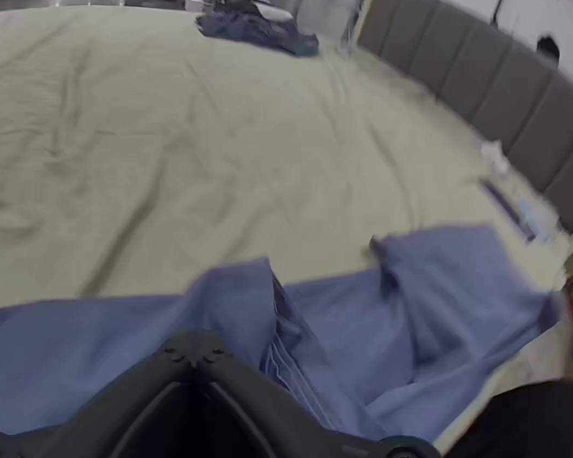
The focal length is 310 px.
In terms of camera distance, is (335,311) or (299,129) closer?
(335,311)

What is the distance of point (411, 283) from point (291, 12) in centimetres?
390.9

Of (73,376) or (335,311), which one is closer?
(73,376)

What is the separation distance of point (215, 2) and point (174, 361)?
293.7cm

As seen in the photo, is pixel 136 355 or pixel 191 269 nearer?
pixel 136 355

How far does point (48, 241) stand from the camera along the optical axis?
15.6 centimetres

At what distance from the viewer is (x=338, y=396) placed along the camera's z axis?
15.5cm

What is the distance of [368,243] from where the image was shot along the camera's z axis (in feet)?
0.922

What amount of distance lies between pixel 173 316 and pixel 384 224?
0.771 ft

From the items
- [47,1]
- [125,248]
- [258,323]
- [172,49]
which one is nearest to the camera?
[258,323]

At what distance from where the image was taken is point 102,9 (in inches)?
22.80

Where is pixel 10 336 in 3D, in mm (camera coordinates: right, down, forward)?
(-132, 60, 105)

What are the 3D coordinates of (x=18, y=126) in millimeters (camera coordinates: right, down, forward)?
(-253, -99, 206)

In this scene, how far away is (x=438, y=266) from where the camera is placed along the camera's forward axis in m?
0.254

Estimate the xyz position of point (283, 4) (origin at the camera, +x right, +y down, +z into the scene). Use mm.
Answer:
(145, -2785, 3225)

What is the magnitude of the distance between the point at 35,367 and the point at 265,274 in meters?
0.132

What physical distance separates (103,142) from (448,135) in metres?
0.711

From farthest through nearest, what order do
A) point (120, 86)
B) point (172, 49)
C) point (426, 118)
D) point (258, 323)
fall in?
point (426, 118) > point (172, 49) > point (120, 86) > point (258, 323)

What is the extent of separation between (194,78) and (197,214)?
274mm

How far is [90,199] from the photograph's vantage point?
0.192 metres

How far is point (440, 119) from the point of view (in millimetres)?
751

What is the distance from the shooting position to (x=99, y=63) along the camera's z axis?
0.345 meters

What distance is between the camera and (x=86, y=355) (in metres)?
0.118
